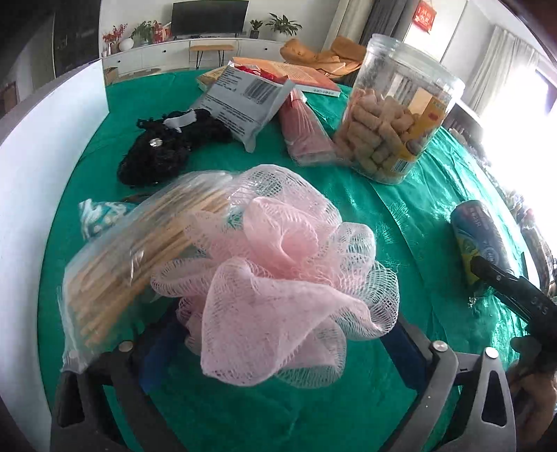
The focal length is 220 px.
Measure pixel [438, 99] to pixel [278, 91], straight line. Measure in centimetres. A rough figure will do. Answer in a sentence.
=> The vector from pixel [438, 99] to pixel [278, 91] has a length of 18 cm.
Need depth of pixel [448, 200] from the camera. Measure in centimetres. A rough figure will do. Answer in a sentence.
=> The camera sees pixel [448, 200] at a depth of 28 cm.
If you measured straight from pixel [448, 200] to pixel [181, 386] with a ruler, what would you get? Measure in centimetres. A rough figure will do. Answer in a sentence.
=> distance from pixel [448, 200] to pixel [181, 386] is roughly 42 cm
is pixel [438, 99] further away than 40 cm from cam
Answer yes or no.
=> no
